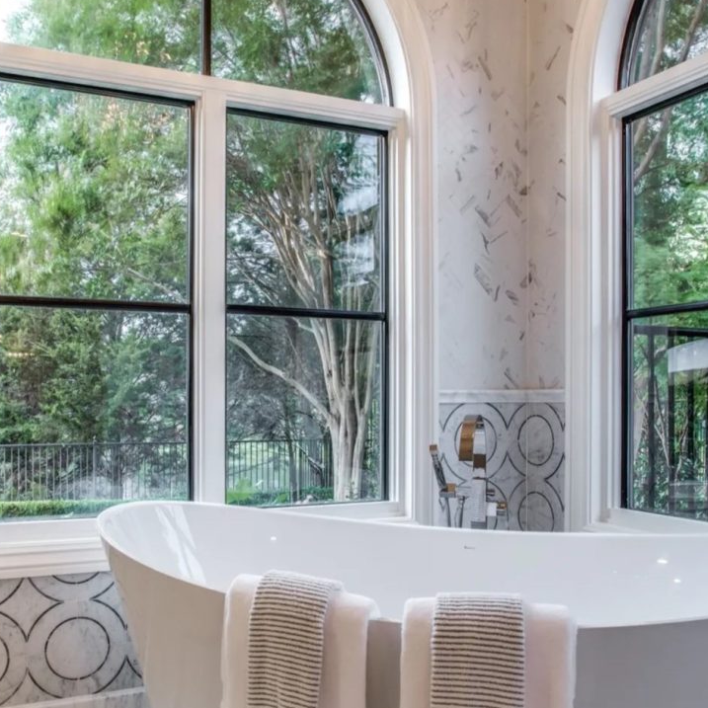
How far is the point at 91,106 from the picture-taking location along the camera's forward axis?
2.46 m

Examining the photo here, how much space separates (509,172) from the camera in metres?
3.01

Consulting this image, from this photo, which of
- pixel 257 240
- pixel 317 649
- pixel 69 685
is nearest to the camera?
pixel 317 649

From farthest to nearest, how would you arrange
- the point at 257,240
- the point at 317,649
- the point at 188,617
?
the point at 257,240, the point at 188,617, the point at 317,649

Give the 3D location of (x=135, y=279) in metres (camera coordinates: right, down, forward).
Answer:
(-0.69, -0.23, 2.49)

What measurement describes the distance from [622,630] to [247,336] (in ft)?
5.49

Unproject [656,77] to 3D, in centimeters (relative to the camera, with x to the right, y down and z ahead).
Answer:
(94, -86, 253)

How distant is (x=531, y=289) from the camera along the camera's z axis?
300 centimetres

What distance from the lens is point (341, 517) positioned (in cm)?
252

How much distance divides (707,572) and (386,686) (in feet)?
3.47

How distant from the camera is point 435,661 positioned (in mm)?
1229

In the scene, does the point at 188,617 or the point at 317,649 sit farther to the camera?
the point at 188,617

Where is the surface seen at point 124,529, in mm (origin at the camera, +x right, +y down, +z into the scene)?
(-614, 471, 2097)

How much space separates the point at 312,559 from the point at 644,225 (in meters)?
1.52

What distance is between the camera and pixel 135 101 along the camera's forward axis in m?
2.52

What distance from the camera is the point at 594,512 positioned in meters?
2.68

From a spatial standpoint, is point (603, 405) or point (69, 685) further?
point (603, 405)

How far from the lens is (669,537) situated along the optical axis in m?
2.07

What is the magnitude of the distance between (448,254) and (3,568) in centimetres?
177

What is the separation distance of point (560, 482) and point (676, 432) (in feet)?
1.57

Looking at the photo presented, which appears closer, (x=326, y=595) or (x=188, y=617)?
(x=326, y=595)

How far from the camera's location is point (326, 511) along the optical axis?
8.85 ft

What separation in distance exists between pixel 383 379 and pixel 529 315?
24.2 inches
